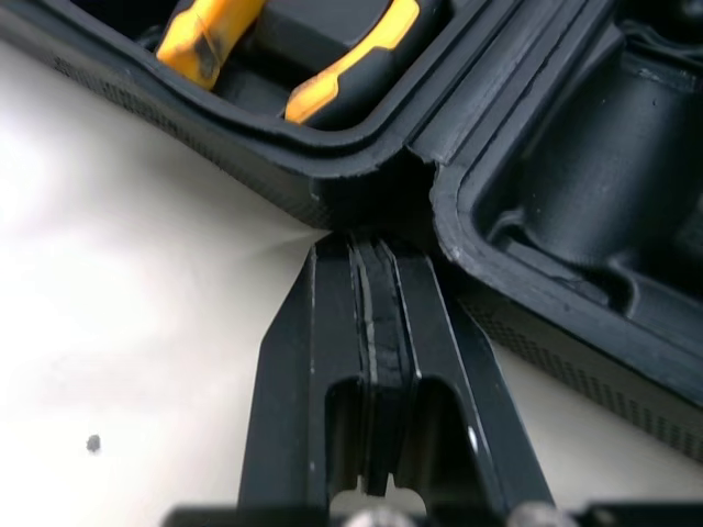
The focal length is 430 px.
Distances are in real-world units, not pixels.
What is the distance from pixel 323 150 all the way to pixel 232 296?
0.04 metres

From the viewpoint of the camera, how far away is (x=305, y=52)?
0.321 ft

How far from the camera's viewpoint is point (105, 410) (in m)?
0.09

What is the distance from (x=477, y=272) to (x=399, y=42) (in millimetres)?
55

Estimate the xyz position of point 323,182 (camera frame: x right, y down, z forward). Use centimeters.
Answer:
(-0.5, -1.3, 7.1)

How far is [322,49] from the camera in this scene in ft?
0.31

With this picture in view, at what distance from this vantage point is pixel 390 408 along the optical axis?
5.7cm

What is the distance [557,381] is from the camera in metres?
0.08

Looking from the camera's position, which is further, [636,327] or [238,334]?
[238,334]

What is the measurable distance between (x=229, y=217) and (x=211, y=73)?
34 millimetres

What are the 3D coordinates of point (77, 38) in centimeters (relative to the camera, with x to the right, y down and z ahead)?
(-5.4, -4.4, 8.4)

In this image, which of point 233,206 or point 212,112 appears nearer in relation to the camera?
point 212,112

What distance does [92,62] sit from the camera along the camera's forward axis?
86 mm

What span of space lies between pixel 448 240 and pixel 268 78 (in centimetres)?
7.3

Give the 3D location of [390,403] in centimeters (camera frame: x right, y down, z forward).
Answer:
(0.5, 1.8, 5.6)

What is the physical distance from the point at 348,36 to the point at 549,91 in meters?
0.04

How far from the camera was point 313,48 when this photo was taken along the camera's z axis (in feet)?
0.32

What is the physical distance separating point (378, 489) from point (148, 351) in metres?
0.06

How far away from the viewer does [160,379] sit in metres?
0.09

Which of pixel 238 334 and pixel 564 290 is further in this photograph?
pixel 238 334

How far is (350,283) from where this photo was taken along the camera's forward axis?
66mm
